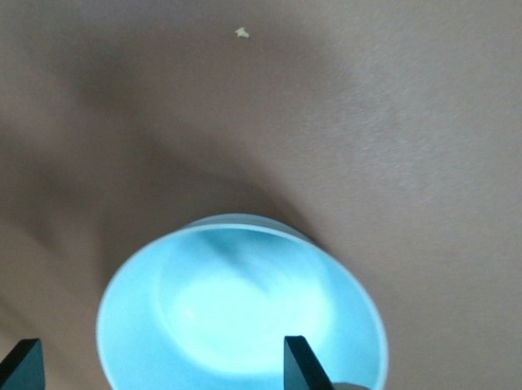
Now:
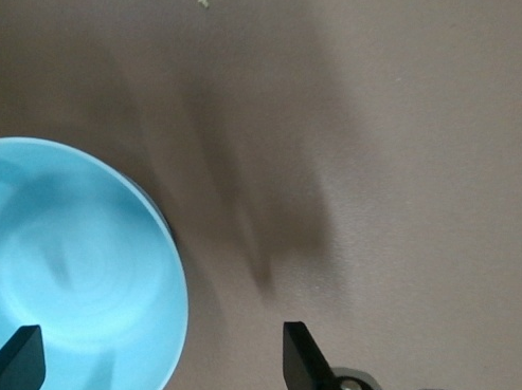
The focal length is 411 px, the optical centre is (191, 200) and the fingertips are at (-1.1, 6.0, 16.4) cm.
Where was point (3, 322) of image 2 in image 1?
[196, 372]
